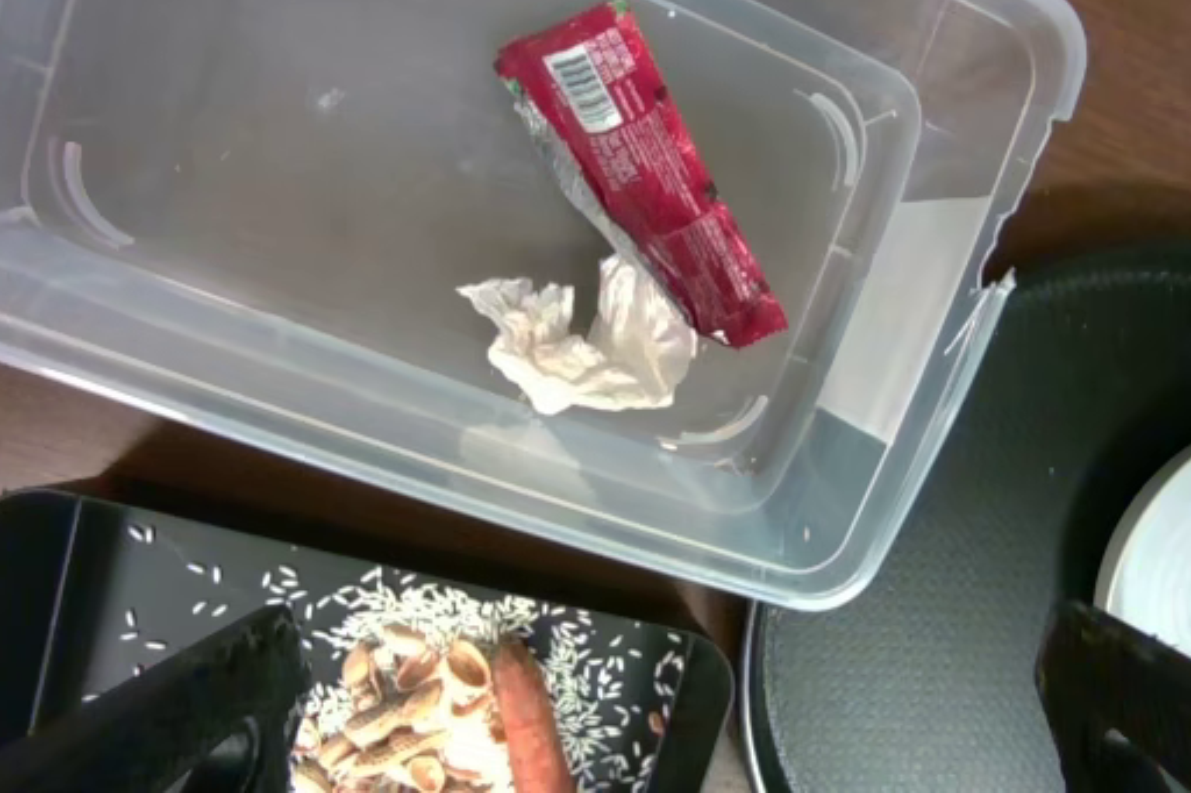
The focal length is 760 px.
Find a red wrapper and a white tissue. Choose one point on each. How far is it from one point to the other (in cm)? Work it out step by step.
Red wrapper: at (580, 73), depth ≈ 27.0 cm
White tissue: at (612, 373), depth ≈ 27.2 cm
Gap in the image plane ≈ 10.8 cm
Depth gap = 27.2 − 27.0 = 0.2 cm
Distance = √(gap in the image plane² + depth gap²) = √(10.8² + 0.2²) = 10.8 cm
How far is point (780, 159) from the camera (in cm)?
30.1
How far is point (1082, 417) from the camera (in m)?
0.336
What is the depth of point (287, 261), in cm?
28.5
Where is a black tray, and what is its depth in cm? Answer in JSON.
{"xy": [75, 559], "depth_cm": 28.9}
